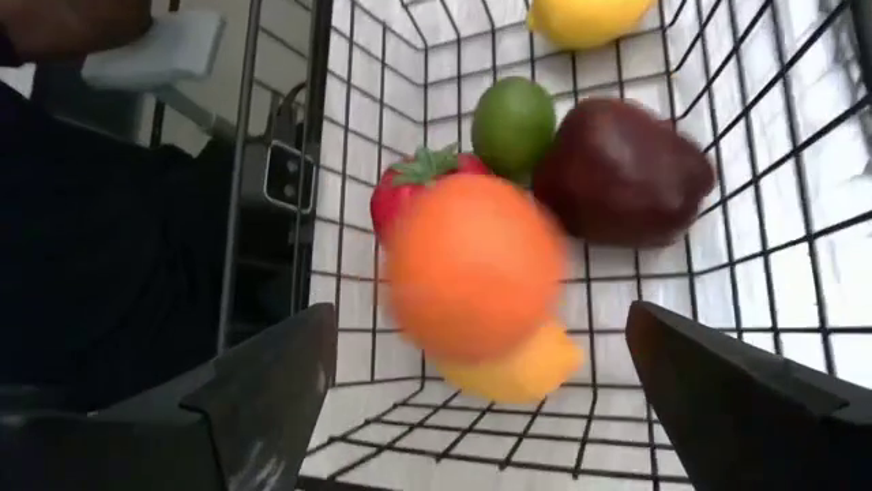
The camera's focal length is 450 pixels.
<question>How long is a straight line from the fingertips to the dark red fruit at (620,172)?
[A] 29 centimeters
[B] 18 centimeters
[C] 11 centimeters
[D] 7 centimeters</question>
<answer>C</answer>
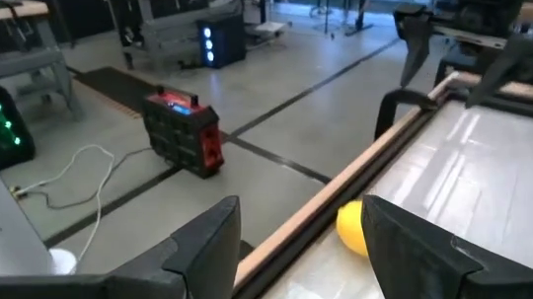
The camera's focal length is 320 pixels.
<question>How long is a straight line from the fingertips to the wooden rail at (347,178)?
[A] 52 centimeters
[B] 78 centimeters
[C] 119 centimeters
[D] 34 centimeters</question>
<answer>D</answer>
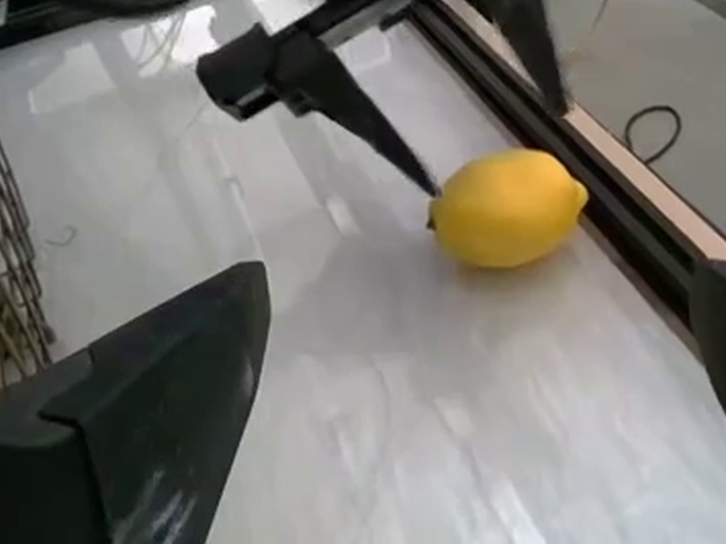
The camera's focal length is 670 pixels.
<question>How long is a straight line from the fingertips to the lemon at (508,207)?
[A] 7 centimeters
[B] 28 centimeters
[C] 12 centimeters
[D] 18 centimeters</question>
<answer>D</answer>
